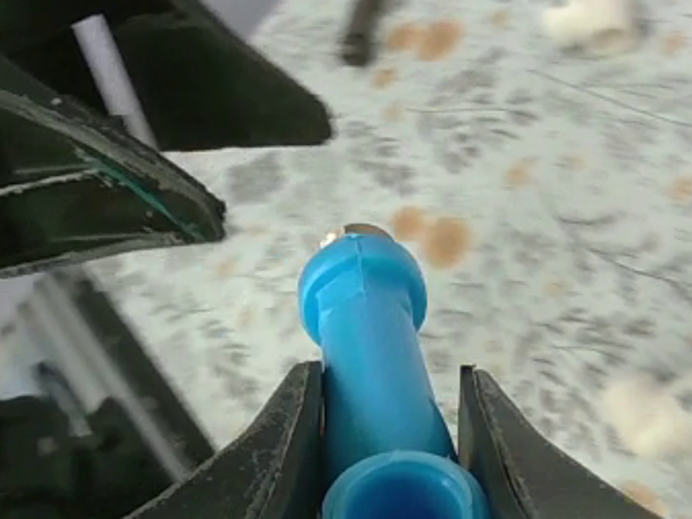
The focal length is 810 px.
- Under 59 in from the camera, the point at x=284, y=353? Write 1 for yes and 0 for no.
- 1
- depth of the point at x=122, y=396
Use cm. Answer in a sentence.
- In camera coordinates, the point at x=122, y=396 has a depth of 71.6 cm.
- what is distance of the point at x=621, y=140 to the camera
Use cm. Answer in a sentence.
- The z-distance from the camera to the point at x=621, y=140 is 51.1 cm.
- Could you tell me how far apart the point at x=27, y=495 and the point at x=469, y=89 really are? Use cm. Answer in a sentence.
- The distance separating the point at x=27, y=495 and the point at x=469, y=89 is roughly 42.0 cm.
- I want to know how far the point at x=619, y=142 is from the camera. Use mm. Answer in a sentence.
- The depth of the point at x=619, y=142 is 510 mm.
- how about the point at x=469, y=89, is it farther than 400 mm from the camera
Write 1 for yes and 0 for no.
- 1
